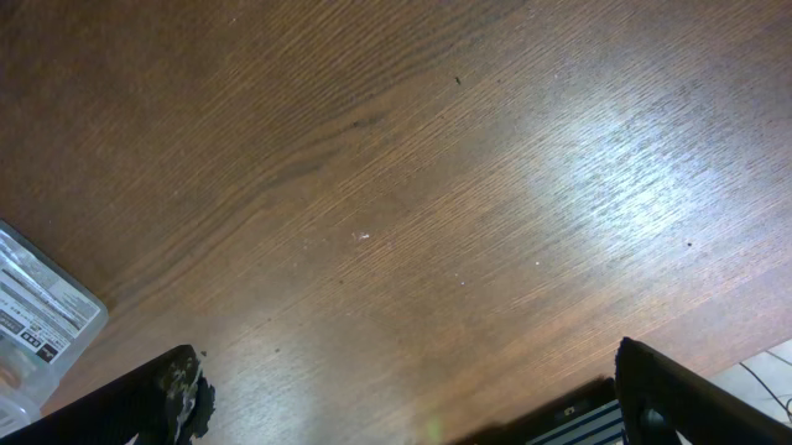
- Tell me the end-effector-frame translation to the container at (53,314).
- Left 228 millimetres / down 96 millimetres / forward 143 millimetres.
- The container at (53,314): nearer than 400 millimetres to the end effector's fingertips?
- Yes.
